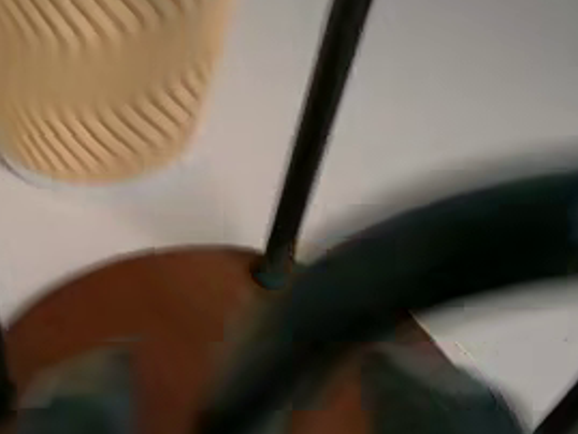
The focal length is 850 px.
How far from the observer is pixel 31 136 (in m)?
0.197

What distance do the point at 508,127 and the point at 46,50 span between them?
0.445ft

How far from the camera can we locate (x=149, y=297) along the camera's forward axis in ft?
0.594

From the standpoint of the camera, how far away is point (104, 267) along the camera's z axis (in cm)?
18.6

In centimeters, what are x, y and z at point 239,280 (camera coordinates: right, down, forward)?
(-1.1, 1.4, 18.8)

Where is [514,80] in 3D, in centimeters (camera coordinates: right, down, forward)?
(6.5, -3.9, 26.8)

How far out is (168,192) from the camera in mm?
217

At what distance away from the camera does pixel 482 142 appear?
0.247m

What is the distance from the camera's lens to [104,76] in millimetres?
182

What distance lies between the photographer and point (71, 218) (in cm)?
20.5

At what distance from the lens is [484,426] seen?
81 mm

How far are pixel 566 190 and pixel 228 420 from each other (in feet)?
0.083

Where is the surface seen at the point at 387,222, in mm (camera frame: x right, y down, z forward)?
(5, 0, 50)

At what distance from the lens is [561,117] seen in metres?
0.260
